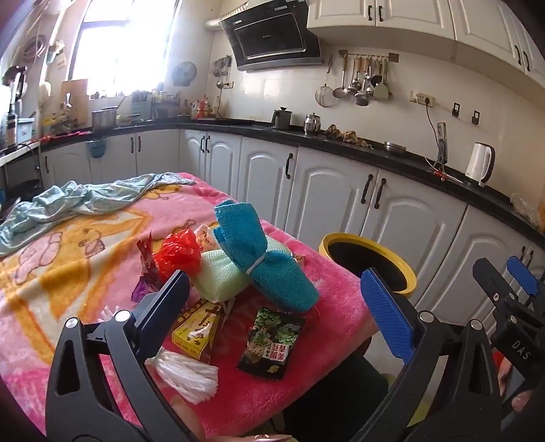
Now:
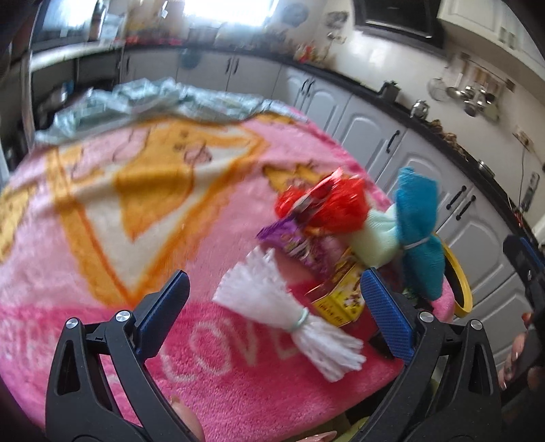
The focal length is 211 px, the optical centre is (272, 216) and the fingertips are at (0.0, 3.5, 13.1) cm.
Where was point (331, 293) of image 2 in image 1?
[175, 330]
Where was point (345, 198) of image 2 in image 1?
[168, 252]
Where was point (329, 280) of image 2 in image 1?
[176, 320]
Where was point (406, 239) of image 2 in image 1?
[241, 265]
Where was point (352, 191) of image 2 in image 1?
[175, 245]
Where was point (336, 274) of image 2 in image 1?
[183, 314]
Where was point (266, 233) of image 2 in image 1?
[136, 296]
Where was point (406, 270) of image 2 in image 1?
[264, 291]
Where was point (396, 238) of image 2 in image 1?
[236, 268]
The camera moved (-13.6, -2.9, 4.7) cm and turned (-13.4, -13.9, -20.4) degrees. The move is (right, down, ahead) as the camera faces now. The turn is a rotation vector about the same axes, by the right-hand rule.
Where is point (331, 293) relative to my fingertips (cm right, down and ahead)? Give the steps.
In image 1: (175, 330)
Lens distortion: too large to triangulate
Depth by eye ≈ 17.6 cm
Right of the camera ≈ 5.3 cm
Down from the camera ≈ 6.9 cm
From the fingertips = (right, down, depth) - fingertips = (5.3, 6.9, 17.6) - (0.0, 3.5, 13.1) = (5.3, 3.4, 4.5) cm
Between the fingers? no
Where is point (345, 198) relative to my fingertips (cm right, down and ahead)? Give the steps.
In image 1: (168, 252)
Lens distortion: too large to triangulate
Depth by eye ≈ 20.6 cm
Right of the camera ≈ 7.4 cm
Down from the camera ≈ -1.9 cm
From the fingertips = (right, down, depth) - fingertips = (7.4, -1.9, 20.6) - (0.0, 3.5, 13.1) = (7.4, -5.4, 7.5) cm
Between the fingers? no
